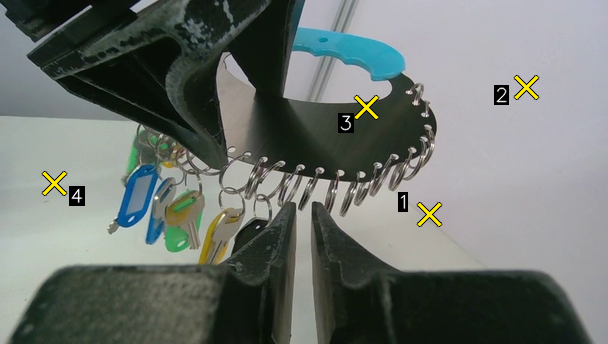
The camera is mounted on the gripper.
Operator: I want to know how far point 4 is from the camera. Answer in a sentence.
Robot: It's roughly 16.2 inches from the lens.
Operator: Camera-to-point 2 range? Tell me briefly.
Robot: 20.5 inches.
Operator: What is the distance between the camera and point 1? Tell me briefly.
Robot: Close to 26.5 inches.
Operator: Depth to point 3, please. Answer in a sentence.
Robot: Point 3 sits about 6.7 inches away.
